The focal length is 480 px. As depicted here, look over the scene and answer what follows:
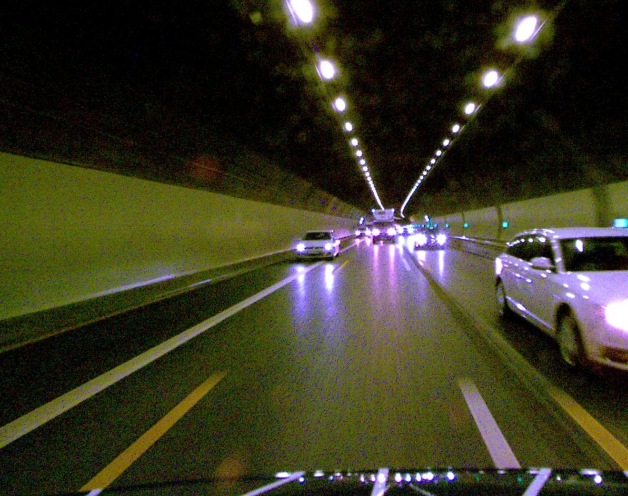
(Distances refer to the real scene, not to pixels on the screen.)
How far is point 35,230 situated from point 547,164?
75.8ft

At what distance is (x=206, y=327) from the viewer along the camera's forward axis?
8795mm

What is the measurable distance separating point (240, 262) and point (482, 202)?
30956 mm

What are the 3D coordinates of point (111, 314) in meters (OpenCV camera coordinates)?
(-3.88, 1.30, 10.30)

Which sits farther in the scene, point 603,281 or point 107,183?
point 107,183

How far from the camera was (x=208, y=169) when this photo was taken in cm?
1782

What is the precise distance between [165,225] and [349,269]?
21.7 ft

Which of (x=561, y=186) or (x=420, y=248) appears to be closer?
(x=561, y=186)

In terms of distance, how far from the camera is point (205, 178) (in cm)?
1802

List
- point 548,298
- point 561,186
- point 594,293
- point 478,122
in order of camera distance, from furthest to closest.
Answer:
point 478,122 → point 561,186 → point 548,298 → point 594,293

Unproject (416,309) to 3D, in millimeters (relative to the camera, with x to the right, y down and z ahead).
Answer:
(2043, 1197, 9134)

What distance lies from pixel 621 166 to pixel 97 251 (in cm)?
1818

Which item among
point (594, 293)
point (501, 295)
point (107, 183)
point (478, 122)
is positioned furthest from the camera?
point (478, 122)

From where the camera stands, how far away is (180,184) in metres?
16.4

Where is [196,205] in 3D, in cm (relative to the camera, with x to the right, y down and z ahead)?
(-404, -153, 1814)

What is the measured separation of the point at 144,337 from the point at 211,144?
32.0ft

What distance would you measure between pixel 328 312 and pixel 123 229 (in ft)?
22.8

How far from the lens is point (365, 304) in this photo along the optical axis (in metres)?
10.2

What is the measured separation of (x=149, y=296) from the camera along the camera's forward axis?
12.6 m

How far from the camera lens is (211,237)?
65.6 ft

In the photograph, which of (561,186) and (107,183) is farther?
(561,186)

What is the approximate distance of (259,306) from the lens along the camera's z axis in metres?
10.6

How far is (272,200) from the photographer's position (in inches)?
1113
